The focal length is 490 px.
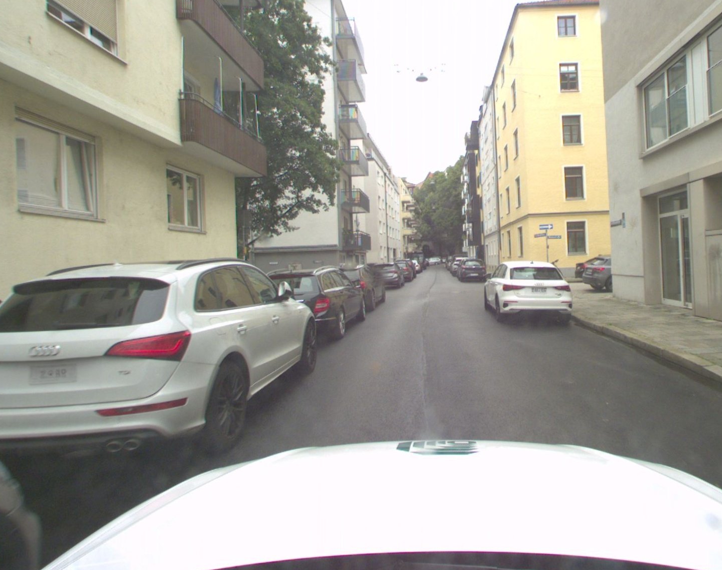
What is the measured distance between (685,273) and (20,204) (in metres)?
12.9

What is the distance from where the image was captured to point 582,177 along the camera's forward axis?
27.6 metres

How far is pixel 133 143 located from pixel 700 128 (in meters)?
11.6

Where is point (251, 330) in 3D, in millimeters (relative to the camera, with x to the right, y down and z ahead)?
(-1001, 422, 4912)

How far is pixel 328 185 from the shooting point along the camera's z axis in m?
18.3

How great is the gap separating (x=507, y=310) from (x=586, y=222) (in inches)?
797

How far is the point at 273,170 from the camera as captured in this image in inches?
693

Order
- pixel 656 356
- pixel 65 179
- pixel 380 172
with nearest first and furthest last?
pixel 656 356
pixel 65 179
pixel 380 172

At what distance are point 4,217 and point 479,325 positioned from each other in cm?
841

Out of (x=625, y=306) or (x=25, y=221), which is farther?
(x=625, y=306)

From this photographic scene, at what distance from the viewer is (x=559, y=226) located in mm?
27872

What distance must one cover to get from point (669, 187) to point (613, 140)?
4125 millimetres

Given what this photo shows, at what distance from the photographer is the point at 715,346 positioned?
655cm

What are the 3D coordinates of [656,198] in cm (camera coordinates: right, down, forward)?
(780, -224, 1169)

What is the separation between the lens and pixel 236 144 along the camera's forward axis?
13517mm

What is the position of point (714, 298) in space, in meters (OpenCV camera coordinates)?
(7.02, 0.29, 8.77)

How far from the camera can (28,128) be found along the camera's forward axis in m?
8.23

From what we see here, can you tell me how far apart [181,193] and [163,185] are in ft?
6.19

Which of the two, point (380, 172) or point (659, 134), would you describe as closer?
point (659, 134)

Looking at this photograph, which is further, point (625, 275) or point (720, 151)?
point (625, 275)

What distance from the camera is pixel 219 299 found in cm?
463

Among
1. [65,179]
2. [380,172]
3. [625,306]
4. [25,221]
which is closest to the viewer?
[25,221]

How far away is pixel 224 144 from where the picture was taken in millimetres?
12758
